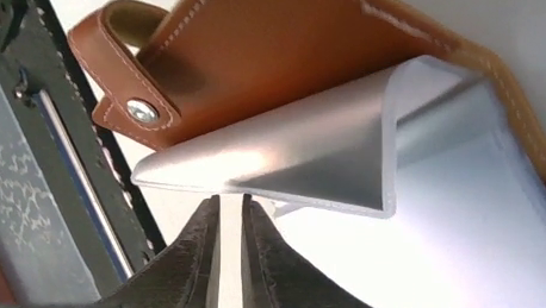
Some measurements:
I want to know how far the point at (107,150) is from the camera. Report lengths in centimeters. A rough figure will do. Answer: ~30 centimeters
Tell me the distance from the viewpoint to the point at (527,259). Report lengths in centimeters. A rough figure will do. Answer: ~14 centimeters
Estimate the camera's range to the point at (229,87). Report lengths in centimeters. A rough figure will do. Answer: ~13 centimeters
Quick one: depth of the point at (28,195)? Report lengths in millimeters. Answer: ~440 millimeters
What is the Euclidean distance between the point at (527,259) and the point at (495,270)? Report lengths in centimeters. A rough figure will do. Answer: ~1 centimeter
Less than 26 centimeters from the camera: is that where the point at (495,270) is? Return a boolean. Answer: True
